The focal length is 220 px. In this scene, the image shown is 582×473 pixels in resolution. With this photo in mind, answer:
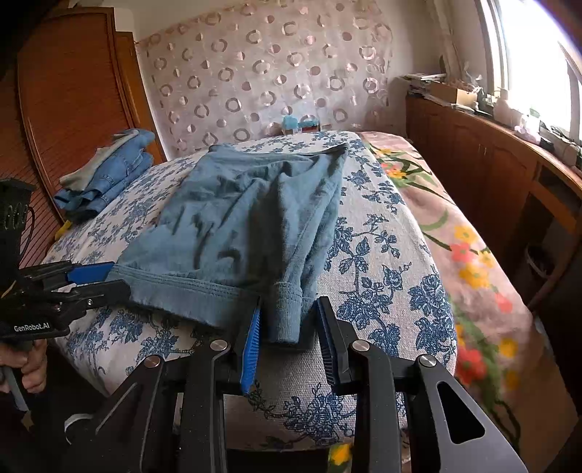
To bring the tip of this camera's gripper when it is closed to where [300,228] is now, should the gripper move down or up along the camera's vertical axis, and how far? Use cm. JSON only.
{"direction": "up", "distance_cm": 5.7}

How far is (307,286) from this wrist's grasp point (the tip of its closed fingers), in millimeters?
24

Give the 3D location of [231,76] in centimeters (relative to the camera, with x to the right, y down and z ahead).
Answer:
(-48.9, -154.8, 151.2)

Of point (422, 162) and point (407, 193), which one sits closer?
point (407, 193)

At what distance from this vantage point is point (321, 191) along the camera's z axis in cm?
21.6

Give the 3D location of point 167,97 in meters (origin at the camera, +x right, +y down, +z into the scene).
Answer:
(-1.164, -1.518, 1.609)

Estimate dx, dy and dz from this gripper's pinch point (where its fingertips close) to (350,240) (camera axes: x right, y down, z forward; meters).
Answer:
(0.050, -0.048, 0.052)

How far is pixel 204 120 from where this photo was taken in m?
1.80

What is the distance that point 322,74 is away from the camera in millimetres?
1487

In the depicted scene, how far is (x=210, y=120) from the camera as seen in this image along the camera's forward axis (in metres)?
1.80

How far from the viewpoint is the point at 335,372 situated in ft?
0.24

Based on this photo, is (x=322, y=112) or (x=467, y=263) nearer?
(x=467, y=263)

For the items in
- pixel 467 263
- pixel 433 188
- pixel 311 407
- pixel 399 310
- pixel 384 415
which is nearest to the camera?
pixel 384 415

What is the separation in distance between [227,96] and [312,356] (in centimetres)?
218.4

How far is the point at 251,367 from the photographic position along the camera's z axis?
3.13 inches

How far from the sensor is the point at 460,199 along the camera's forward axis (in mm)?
1141

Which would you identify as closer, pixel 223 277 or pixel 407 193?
pixel 223 277

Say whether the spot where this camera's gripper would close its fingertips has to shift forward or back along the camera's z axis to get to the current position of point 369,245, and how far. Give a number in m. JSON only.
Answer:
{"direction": "forward", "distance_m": 0.045}

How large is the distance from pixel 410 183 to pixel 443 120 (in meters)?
0.99

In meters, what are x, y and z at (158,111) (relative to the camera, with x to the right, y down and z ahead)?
(-1.301, -1.435, 1.699)

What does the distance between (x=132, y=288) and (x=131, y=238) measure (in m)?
0.14

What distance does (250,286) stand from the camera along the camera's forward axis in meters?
0.16

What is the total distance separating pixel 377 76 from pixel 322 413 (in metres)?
2.19

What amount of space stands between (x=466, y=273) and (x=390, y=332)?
45.8cm

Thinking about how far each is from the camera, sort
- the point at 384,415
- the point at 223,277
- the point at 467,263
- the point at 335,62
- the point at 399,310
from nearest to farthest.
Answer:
1. the point at 384,415
2. the point at 399,310
3. the point at 223,277
4. the point at 467,263
5. the point at 335,62

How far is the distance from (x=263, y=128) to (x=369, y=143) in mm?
1157

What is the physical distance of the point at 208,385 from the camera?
0.06 meters
